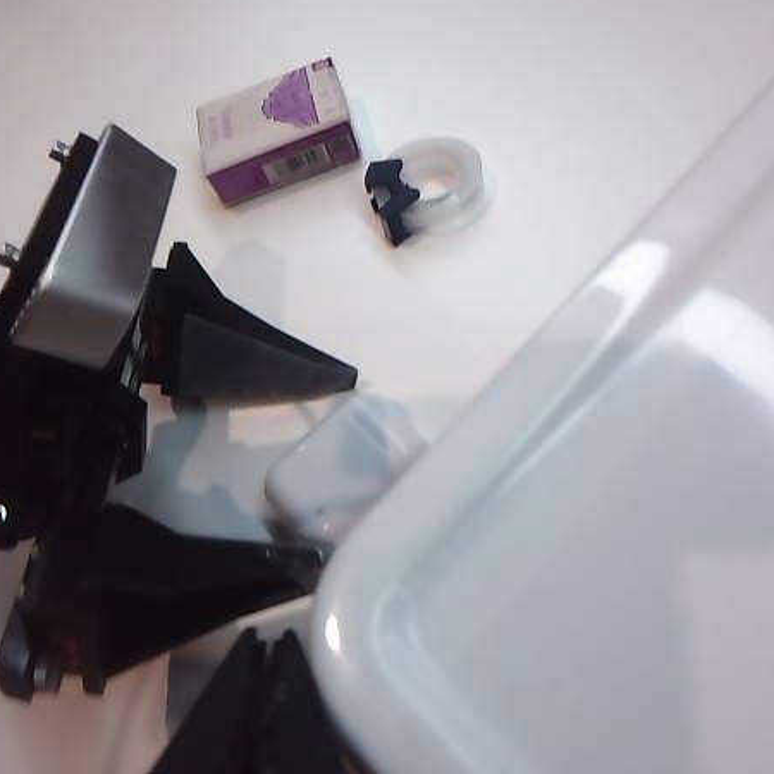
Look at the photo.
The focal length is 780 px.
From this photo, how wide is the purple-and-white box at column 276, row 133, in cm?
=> 7.3 centimeters.
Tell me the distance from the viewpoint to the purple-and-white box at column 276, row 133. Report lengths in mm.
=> 371 millimeters.
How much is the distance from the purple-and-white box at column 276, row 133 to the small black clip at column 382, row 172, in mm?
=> 59 millimeters.
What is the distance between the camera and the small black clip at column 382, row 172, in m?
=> 0.349 meters.
